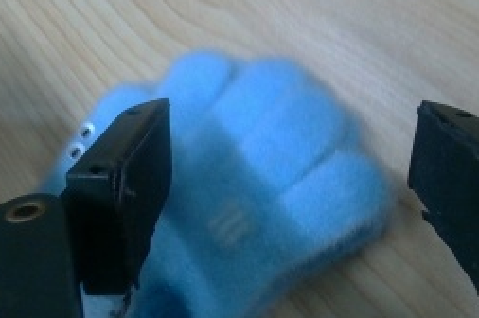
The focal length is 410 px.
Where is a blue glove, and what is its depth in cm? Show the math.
Location: (277, 203)
Edges: (157, 88), (262, 310)
Span in pixels = √((262 - 157)² + (310 - 88)²) = 246 px
Real span ≈ 6.7 cm
Distance = focal length · real span / span in pixels = 410 · 6.7 / 246 = 11.2 cm
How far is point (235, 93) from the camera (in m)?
0.123
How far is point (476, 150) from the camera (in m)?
0.075
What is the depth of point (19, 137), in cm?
14.8
